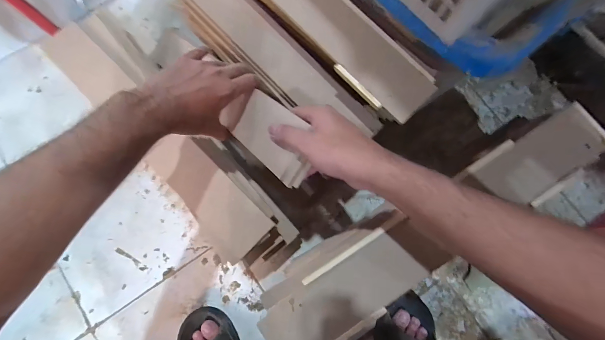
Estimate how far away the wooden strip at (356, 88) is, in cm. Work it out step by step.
Edges: (334, 64), (380, 108)
Physical size ≈ 7.9 cm
Size in pixels = sqrt((380 - 334)^2 + (108 - 64)^2) = 64 px
Focal length ≈ 270 px
Distance from the camera = focal length * physical size / size in pixels = 270 * 7.9 / 64 = 33.3 cm
